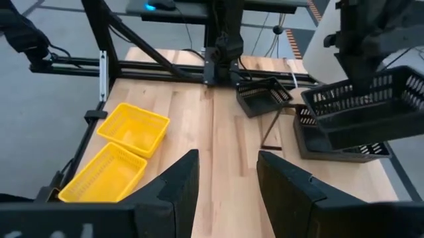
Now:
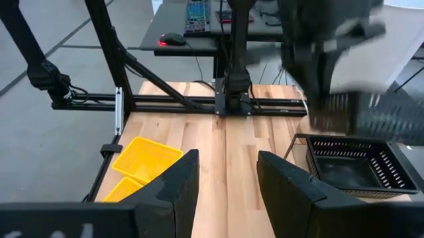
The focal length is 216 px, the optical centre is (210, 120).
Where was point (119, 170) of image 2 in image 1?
[104, 135]
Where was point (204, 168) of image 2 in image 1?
[190, 136]
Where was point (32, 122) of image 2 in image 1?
[11, 89]
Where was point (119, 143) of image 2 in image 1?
[104, 109]
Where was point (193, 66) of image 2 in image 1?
[182, 33]
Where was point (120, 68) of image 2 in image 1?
[104, 29]
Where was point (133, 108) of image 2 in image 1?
[119, 74]
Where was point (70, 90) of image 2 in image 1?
[50, 52]
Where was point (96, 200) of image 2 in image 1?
[80, 166]
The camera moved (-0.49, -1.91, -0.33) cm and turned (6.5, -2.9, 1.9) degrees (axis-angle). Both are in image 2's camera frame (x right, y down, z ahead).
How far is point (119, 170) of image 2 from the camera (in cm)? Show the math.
Same point in image 1: (104, 135)
Lens distortion: small
Corrected for the turn = (104, 135) rotated by (-6.5, 2.9, -1.9) degrees = (117, 163)
Shift in y = 163 - 170 = -7 px, too small to triangulate
Depth by eye ~ 54.3 cm
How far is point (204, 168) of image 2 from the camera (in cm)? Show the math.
Same point in image 1: (190, 136)
Lens distortion: small
Corrected for the turn = (190, 136) rotated by (-6.5, 2.9, -1.9) degrees = (202, 161)
Shift in y = 161 - 168 = -7 px, too small to triangulate
Depth by eye ~ 60.1 cm
